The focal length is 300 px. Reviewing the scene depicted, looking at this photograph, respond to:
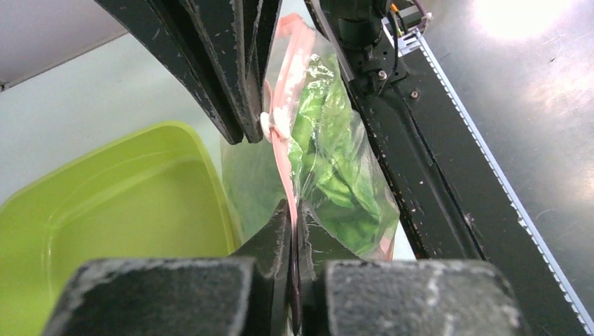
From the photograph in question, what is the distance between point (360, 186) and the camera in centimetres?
18.1

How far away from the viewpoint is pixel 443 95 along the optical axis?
42.2 cm

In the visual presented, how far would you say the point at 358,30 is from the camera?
1.379 ft

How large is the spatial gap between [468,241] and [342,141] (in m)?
0.28

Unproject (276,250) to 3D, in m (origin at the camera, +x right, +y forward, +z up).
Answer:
(-0.006, 0.085, -0.023)

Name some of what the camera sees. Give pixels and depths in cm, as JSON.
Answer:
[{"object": "zipper", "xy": [282, 158], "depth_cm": 14.1}]

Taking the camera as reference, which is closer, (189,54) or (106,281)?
(106,281)

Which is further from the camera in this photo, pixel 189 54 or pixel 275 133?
pixel 275 133

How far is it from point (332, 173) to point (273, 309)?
122 millimetres

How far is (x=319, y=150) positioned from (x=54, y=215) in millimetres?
527

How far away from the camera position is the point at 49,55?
2.181ft

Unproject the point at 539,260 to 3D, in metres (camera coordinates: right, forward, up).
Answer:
(0.276, 0.343, -0.106)

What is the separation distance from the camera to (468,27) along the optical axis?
44.5 cm

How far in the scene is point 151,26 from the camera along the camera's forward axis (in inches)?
3.85

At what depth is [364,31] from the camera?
0.42 metres

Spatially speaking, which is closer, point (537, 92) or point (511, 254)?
point (511, 254)

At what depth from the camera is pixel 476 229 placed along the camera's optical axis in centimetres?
36.6

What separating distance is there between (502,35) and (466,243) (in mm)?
305
